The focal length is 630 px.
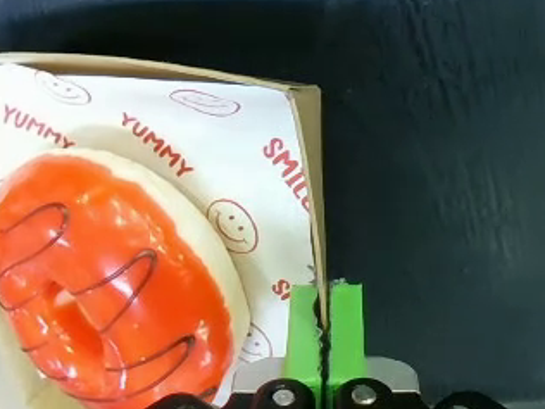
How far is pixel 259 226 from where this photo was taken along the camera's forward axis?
6.43 inches

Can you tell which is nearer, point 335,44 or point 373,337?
point 335,44

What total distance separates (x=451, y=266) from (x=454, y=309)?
0.020m

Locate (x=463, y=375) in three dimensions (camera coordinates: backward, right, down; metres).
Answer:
(-0.238, 0.076, 0.070)

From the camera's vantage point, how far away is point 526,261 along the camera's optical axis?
0.208 metres

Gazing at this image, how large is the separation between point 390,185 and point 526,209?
4.7 cm

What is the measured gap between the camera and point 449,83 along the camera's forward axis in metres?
0.181

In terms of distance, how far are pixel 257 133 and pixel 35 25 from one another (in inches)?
3.85

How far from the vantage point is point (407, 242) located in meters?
0.211

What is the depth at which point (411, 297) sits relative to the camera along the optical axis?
0.729 feet

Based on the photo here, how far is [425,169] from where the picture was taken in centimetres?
19.7

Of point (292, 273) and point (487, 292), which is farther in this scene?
point (487, 292)

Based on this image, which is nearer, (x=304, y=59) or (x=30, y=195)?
(x=30, y=195)

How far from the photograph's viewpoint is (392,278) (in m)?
0.220

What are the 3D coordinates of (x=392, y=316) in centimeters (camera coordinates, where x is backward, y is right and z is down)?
(-22.8, 4.4, 4.2)

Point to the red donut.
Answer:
[107, 285]

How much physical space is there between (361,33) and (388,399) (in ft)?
0.368

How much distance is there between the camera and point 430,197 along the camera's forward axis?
20.1cm
